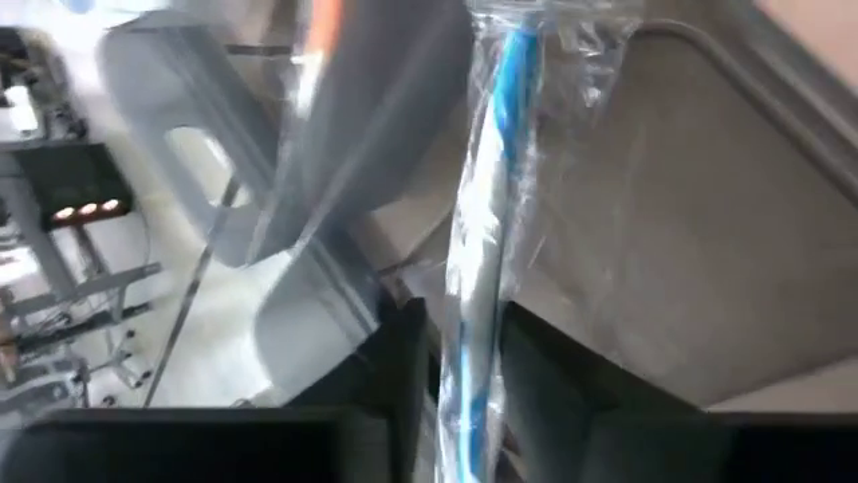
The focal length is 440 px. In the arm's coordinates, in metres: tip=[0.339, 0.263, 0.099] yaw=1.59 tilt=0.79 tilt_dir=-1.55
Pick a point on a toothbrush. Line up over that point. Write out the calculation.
Toothbrush: pixel (484, 207)
Where the gripper would land: (615, 242)
Offset right in the image ~ 0.006 m (measured in the arm's xy plane; from this camera angle, the point appears left of the landing spot)
Offset up in the image ~ 0.032 m
Image right, in the arm's axes = (cos(yaw), sin(yaw)) = (cos(1.59), sin(1.59)) = (-0.019, 1.000)
Image up, in the arm's axes = (-sin(yaw), cos(yaw)) = (-1.000, -0.019)
Move = offset right * image right + offset up * image up = 0.006 * (-0.019, 1.000) + 0.032 * (-1.000, -0.019) = (-0.032, 0.005) m
Target = tip + move = (0.339, 0.263) + (-0.032, 0.005) = (0.307, 0.268) m
Distance to move = sqrt((-0.032)**2 + 0.005**2) = 0.032 m
Lined up before moving (within 0.02 m)? 0.032 >= 0.02, so no
